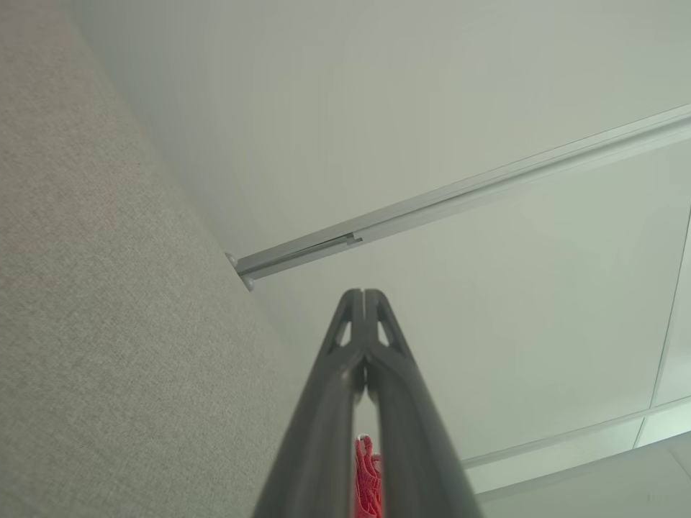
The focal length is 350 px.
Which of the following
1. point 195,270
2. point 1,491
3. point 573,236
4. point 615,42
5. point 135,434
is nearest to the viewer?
point 1,491

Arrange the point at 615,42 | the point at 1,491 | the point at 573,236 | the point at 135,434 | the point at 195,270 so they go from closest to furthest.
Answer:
the point at 1,491 → the point at 135,434 → the point at 195,270 → the point at 615,42 → the point at 573,236

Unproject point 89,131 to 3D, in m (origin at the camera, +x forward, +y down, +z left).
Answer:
(0.256, -0.090, 0.180)

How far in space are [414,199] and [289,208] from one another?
0.222 meters

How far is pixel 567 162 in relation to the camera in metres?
0.593

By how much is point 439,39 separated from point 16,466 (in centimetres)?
56.8

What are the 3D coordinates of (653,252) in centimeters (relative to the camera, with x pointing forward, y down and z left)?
(68.5, -1.2, -63.6)

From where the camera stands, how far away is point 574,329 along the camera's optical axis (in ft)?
2.654

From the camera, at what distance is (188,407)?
0.255m

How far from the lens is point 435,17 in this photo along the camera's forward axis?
0.459 metres

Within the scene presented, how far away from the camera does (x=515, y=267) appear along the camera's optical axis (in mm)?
720

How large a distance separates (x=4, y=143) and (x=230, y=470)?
25.5 centimetres

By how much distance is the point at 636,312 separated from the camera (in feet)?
2.543

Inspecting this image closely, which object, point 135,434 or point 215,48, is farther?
point 215,48

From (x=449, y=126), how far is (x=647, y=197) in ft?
1.402

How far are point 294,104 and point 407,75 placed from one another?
17.2cm

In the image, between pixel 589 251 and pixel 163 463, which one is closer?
pixel 163 463

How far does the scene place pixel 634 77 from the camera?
1.590ft

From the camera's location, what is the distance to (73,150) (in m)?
0.233

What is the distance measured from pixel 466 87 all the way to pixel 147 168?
1.434ft

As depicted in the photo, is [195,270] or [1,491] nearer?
[1,491]

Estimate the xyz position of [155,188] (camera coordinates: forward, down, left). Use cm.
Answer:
(31.3, -6.0, 16.3)

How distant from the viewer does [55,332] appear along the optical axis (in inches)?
7.16
